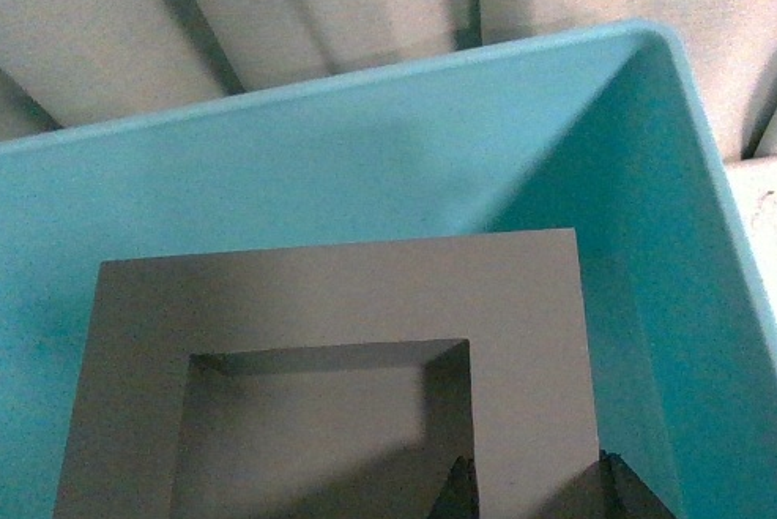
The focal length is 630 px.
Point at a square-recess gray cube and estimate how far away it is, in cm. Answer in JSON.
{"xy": [279, 406], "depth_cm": 11.2}
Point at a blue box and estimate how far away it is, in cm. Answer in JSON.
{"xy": [577, 130], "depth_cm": 20.1}
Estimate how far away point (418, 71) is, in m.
0.18
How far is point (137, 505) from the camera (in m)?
0.10
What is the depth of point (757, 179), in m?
0.27
